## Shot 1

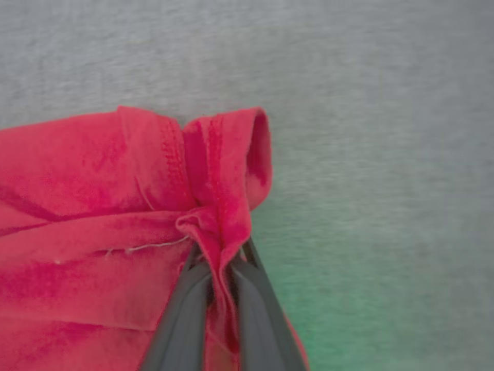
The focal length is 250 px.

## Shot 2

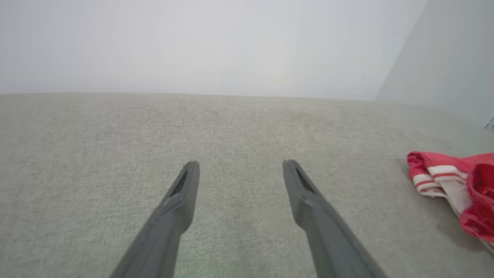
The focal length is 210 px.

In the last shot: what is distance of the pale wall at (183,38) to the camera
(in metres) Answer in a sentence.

The estimated depth of the pale wall at (183,38) from the camera is 0.423 meters.

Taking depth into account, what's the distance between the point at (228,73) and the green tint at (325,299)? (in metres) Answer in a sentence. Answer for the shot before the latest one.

A string stretched from the point at (228,73) to the green tint at (325,299) would measure 0.117 meters.

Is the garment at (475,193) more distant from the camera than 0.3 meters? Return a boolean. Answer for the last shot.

False

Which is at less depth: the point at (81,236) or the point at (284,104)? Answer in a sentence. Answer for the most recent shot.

Depth-wise, of the point at (81,236) and the point at (284,104), the nearer is the point at (81,236).

